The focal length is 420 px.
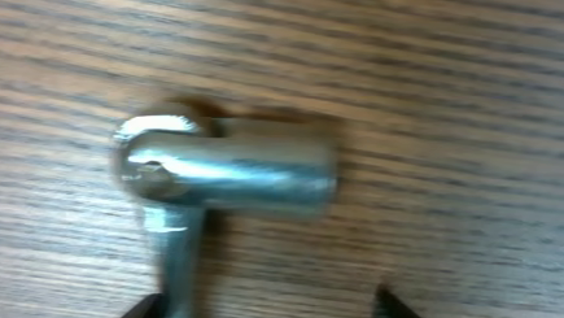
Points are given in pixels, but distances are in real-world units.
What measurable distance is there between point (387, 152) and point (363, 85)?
1.4cm

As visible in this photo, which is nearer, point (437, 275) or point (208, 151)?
point (208, 151)

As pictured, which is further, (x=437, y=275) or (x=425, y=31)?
(x=437, y=275)

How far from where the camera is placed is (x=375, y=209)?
85mm

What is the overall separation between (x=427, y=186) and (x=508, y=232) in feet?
0.07

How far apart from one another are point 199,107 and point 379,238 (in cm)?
4.5

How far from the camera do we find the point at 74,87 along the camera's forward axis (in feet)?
0.25

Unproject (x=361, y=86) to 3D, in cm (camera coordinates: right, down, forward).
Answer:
(1.4, -1.3, 7.4)

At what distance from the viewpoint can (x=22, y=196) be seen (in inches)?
3.42

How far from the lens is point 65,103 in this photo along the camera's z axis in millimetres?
78

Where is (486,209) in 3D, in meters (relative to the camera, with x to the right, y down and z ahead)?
(0.041, 0.010, 0.084)

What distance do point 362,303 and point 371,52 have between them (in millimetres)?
56

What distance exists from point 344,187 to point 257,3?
38 millimetres

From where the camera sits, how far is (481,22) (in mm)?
69

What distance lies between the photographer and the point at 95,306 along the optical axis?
0.10 metres

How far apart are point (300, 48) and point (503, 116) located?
3.8 centimetres

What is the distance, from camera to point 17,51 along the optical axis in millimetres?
74

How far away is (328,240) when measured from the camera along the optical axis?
0.09 meters

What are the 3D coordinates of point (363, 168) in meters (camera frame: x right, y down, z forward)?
(0.016, 0.002, 0.081)

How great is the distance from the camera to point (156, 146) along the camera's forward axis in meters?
0.07
